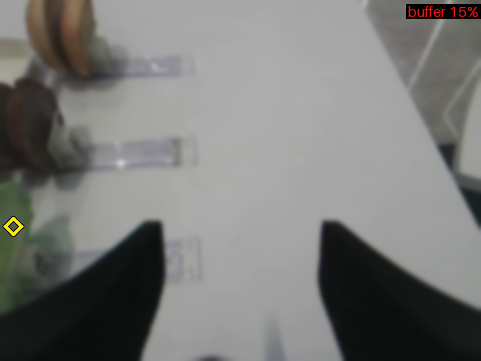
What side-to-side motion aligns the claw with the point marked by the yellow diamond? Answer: 6.7 inches to the left
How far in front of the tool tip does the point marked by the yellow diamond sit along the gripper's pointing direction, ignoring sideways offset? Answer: 5.5 inches
